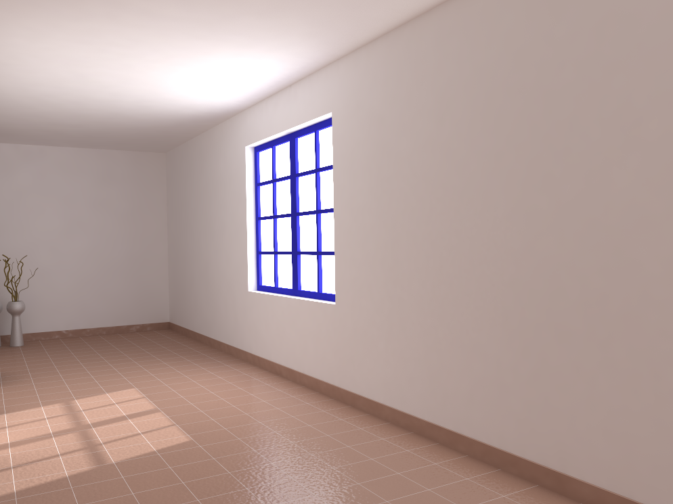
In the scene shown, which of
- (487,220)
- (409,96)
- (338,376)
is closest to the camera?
(487,220)

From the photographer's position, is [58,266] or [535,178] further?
[58,266]

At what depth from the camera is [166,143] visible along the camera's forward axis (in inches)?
305

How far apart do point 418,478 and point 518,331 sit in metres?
0.87

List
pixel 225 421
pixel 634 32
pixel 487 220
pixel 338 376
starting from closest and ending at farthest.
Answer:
pixel 634 32, pixel 487 220, pixel 225 421, pixel 338 376

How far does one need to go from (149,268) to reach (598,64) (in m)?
7.03

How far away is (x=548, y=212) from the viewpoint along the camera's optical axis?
277 cm

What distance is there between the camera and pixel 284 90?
16.9ft

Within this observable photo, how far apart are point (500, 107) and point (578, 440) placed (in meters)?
1.62

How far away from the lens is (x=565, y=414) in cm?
271

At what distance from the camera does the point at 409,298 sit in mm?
3684

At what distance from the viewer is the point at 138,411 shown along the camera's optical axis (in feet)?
13.9

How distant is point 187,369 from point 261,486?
3.01 meters

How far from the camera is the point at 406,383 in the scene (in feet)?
12.3

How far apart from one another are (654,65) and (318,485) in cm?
233

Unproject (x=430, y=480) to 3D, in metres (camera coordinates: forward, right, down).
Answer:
(2.92, 0.46, 1.11)

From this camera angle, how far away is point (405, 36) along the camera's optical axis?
12.0 feet

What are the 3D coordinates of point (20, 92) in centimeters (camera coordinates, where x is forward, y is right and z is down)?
(510, -268, -136)

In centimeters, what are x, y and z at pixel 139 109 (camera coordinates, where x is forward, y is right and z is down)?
(580, -190, -138)

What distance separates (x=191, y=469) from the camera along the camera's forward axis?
10.3 feet

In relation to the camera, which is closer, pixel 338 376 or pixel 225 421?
pixel 225 421

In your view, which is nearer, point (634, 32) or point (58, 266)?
point (634, 32)

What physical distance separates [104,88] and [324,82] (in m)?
1.92
